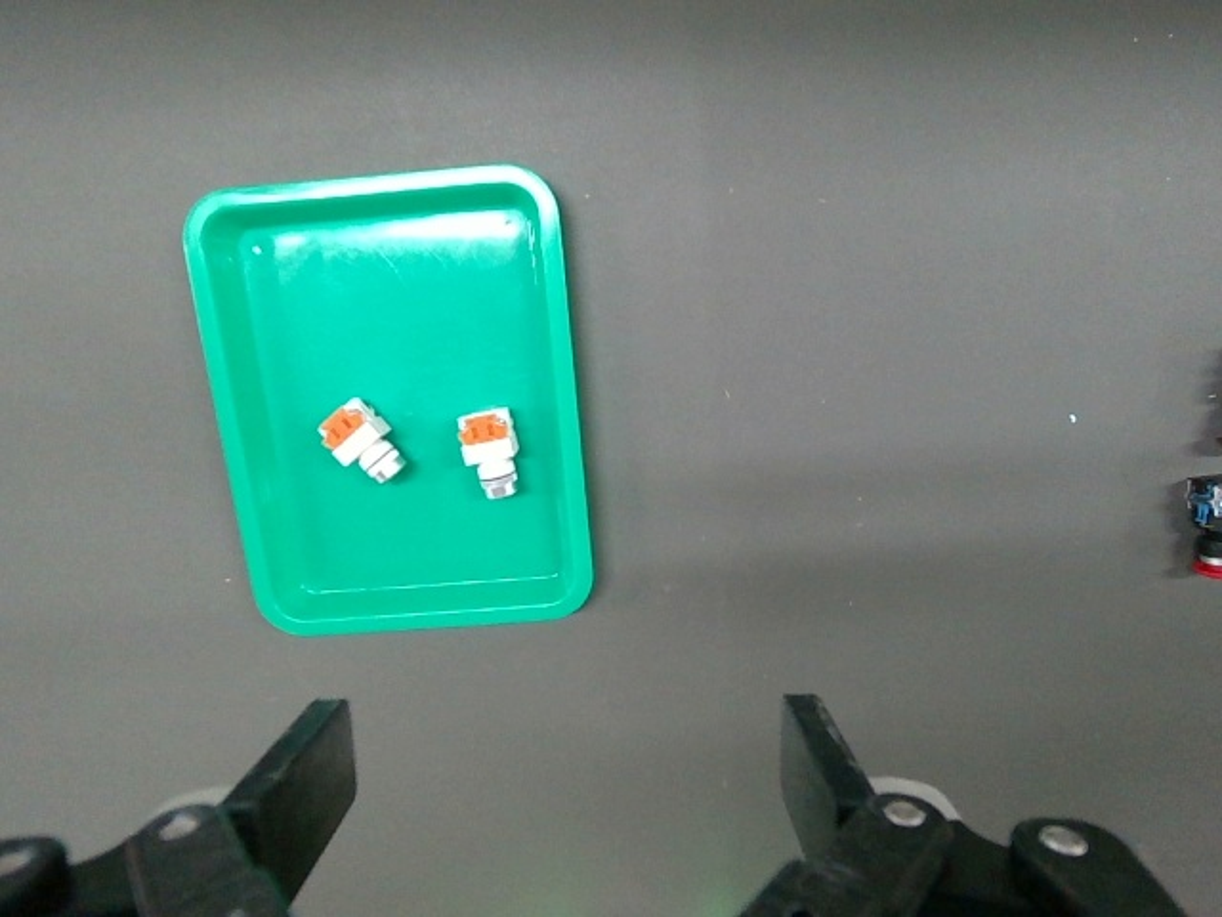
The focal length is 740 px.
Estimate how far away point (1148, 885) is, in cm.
9.0
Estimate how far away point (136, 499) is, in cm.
58.7
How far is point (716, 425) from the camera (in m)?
0.565
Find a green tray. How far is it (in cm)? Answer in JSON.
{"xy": [409, 295], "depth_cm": 54.7}
